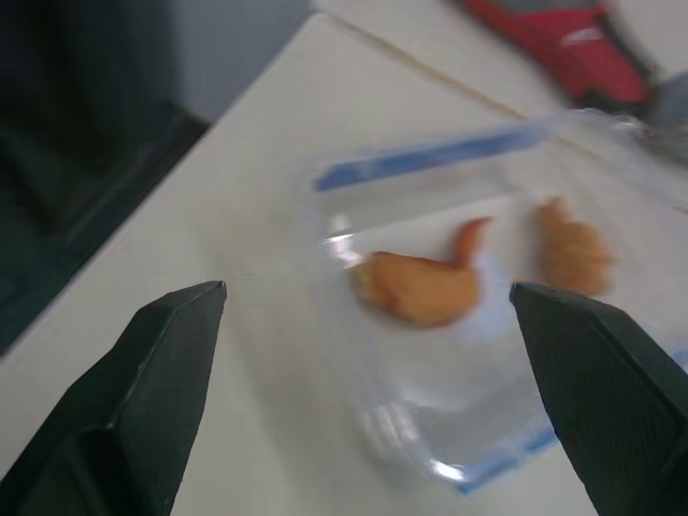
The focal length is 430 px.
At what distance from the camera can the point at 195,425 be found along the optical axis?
80mm

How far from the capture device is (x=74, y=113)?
34.21 inches

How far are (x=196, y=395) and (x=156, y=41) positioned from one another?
38.19 inches

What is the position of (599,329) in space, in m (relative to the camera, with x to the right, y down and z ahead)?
(0.043, 0.012, 0.071)

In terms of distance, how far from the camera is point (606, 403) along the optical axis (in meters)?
0.069

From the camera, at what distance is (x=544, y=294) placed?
8.9 cm

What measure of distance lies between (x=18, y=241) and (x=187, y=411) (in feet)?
3.269

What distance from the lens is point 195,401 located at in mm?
80

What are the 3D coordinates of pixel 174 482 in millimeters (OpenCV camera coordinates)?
(-29, 38, 71)

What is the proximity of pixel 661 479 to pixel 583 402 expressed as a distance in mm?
17

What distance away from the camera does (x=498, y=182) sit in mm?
268

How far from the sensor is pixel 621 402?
65mm

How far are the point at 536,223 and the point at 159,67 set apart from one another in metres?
0.874

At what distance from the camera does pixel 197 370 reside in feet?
0.267

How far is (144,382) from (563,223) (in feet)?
0.802

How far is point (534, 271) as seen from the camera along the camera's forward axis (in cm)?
24.3

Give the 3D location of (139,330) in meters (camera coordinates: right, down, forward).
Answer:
(-0.034, 0.012, 0.070)
